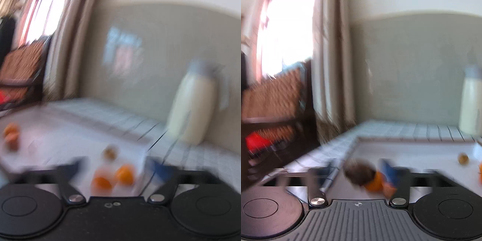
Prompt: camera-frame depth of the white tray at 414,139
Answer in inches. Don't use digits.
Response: Twelve inches

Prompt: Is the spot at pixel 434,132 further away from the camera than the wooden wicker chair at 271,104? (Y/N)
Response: N

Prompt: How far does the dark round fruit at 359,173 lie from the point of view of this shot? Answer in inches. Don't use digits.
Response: Five inches

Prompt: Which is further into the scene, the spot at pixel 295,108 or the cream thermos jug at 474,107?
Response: The spot at pixel 295,108

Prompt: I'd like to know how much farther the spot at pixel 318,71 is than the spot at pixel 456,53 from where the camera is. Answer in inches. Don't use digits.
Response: Seven inches

